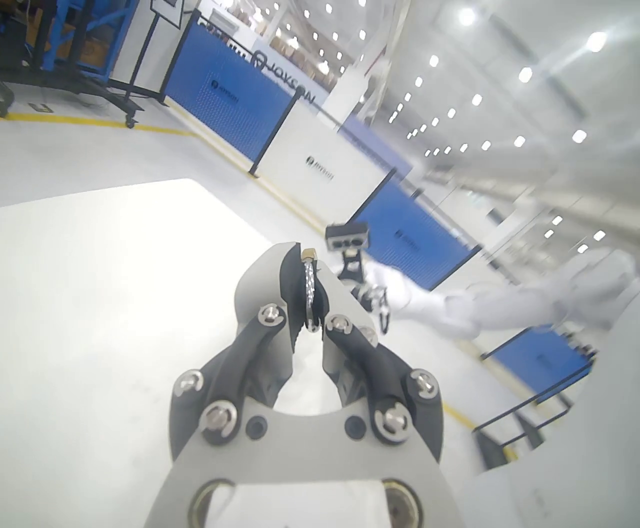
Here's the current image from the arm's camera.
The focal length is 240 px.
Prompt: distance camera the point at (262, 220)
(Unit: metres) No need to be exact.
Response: About 2.52 metres.

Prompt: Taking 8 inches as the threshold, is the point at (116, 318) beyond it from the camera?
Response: Yes

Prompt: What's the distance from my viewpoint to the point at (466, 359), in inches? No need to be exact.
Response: It's roughly 132 inches from the lens.

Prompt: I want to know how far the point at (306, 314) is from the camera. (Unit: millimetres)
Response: I'd estimate 122 millimetres.

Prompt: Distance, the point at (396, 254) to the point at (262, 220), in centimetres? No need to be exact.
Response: Best guess: 189 centimetres.

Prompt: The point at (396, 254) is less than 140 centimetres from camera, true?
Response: No

